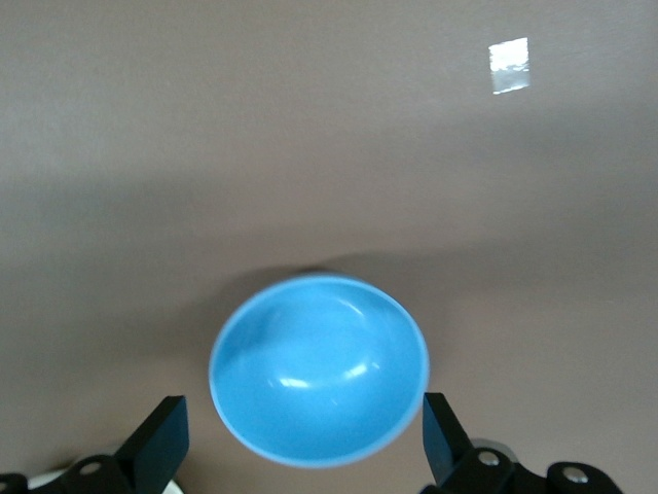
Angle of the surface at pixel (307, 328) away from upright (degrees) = 85
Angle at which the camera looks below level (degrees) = 73
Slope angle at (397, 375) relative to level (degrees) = 61
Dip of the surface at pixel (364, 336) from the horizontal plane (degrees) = 18
